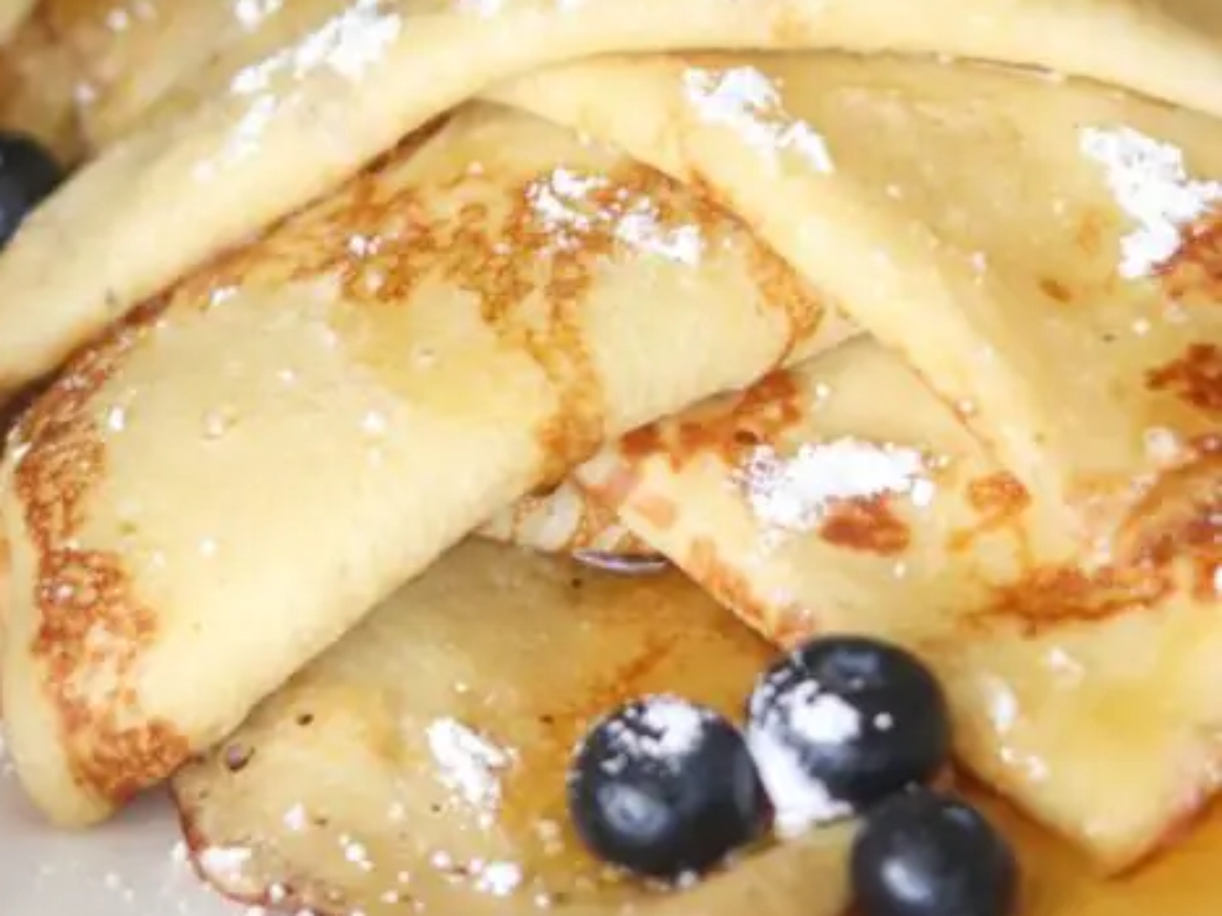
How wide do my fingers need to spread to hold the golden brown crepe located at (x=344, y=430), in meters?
about 0.028 meters

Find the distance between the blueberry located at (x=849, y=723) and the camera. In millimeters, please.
about 362 millimeters

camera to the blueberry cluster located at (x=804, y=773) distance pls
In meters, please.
about 0.363 meters

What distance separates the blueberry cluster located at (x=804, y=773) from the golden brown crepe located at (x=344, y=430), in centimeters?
about 4.5 centimeters

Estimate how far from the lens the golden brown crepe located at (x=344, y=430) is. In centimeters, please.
about 38.1 centimeters

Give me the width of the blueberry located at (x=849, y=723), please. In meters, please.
about 0.014 meters

